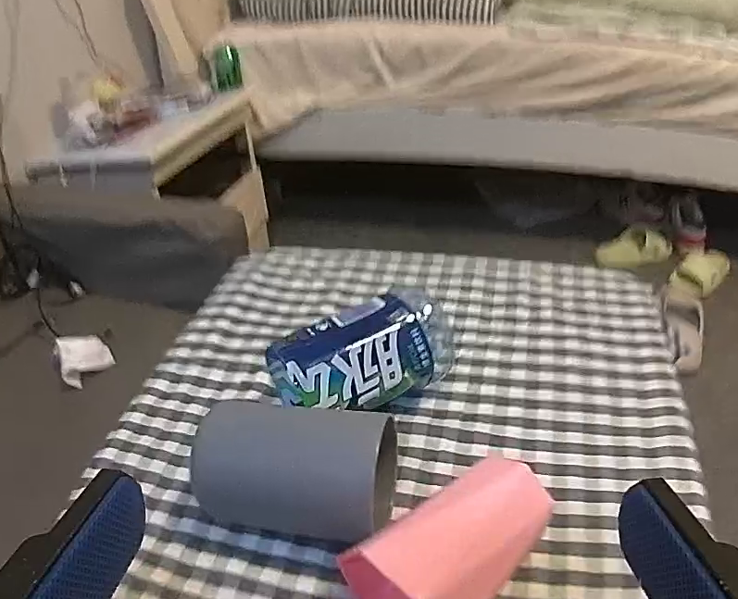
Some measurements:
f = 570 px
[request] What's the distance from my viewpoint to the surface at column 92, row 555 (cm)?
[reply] Approximately 8.2cm.
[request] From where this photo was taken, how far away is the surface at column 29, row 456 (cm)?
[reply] Estimated at 61.6cm.
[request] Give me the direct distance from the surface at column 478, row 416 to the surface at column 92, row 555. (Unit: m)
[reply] Close to 0.314m.
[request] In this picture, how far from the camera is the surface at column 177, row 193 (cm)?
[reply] Close to 122.6cm.
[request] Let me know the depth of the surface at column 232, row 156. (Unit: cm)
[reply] It's roughly 143.7cm from the lens.
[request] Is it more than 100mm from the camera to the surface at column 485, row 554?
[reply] Yes
